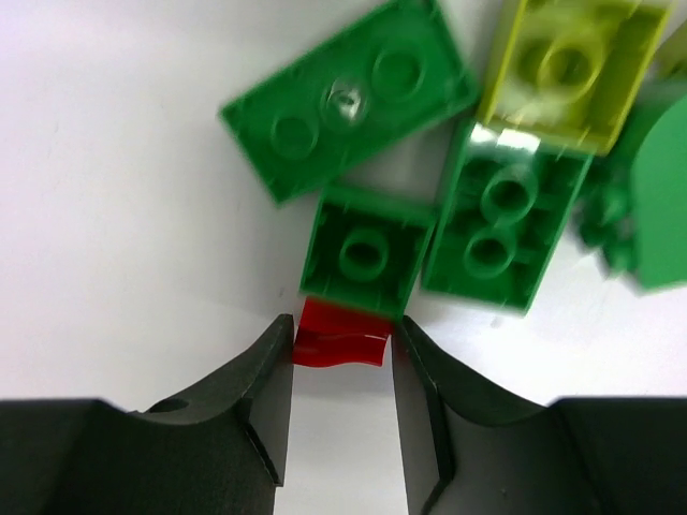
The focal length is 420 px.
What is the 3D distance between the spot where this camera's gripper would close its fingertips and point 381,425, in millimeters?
50

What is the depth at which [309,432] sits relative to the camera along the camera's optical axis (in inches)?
6.83

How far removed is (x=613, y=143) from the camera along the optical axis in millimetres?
96

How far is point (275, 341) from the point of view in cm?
11.4

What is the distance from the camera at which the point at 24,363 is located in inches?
6.75

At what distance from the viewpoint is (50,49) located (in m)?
0.12

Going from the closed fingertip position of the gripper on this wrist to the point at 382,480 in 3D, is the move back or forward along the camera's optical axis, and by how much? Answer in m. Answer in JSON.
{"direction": "forward", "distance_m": 0.033}

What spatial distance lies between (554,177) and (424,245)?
0.120ft

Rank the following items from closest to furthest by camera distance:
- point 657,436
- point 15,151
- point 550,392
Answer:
point 657,436 → point 15,151 → point 550,392

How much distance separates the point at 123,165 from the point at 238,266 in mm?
48

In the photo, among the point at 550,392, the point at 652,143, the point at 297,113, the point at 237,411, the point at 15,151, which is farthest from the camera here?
the point at 550,392

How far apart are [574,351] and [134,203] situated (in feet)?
0.52

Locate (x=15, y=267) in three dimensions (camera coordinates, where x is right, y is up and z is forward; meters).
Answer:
(-0.123, -0.002, 0.153)

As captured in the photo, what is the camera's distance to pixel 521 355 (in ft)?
0.49

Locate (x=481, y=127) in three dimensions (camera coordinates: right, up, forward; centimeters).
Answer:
(3.1, 3.2, 10.0)

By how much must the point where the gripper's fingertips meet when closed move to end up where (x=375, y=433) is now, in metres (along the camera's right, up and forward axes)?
(0.012, -0.048, 0.022)

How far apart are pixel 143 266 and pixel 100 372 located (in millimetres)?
57

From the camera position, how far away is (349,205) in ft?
0.36

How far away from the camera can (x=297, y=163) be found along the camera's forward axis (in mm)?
119

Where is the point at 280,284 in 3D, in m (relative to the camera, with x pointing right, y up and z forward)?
(-0.024, -0.008, 0.146)

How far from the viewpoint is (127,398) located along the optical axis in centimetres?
17.5

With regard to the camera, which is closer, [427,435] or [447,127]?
[427,435]

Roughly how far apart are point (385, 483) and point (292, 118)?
0.15m

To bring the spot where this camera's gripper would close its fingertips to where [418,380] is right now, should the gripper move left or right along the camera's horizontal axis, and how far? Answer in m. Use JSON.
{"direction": "right", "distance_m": 0.017}

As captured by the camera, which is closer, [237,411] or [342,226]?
[237,411]

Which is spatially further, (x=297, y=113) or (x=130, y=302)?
(x=130, y=302)
